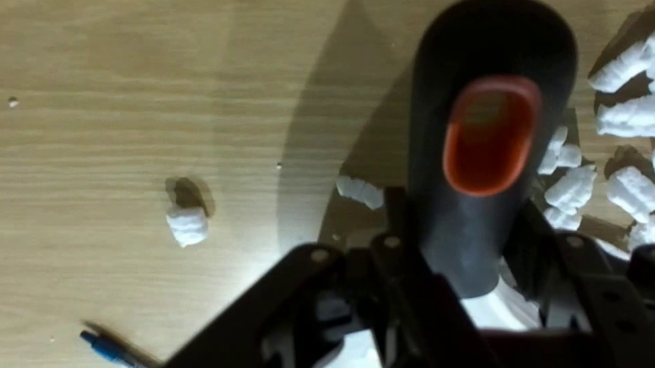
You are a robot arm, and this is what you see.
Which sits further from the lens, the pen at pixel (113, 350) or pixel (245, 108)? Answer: the pen at pixel (113, 350)
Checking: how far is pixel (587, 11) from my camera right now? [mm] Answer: 192 millimeters
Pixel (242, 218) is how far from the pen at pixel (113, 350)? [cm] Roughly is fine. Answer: 16 centimeters
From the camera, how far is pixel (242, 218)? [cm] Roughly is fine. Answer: 28 centimeters
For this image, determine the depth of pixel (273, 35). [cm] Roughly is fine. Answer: 22 centimeters
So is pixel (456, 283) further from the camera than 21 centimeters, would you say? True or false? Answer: false
